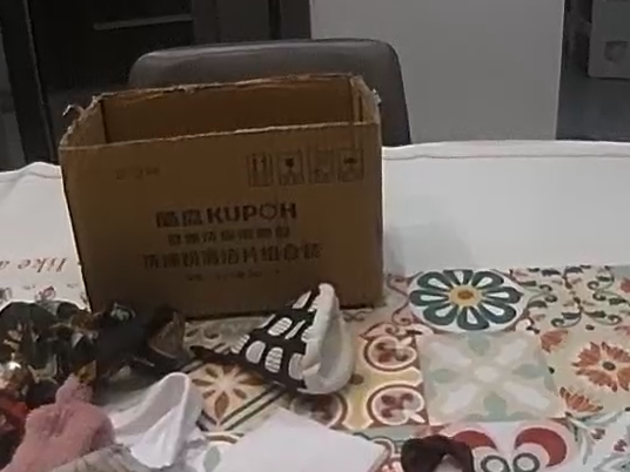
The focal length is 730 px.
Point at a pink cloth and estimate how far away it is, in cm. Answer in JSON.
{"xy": [55, 437], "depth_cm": 40.2}
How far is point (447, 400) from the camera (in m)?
0.473
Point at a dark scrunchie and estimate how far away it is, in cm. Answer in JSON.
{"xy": [437, 469], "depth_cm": 42.1}
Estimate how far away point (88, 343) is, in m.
0.470
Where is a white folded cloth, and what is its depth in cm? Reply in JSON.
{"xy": [299, 469], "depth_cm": 41.6}
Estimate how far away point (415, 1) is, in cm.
154.0
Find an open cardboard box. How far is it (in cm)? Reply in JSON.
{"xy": [226, 196], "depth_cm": 50.6}
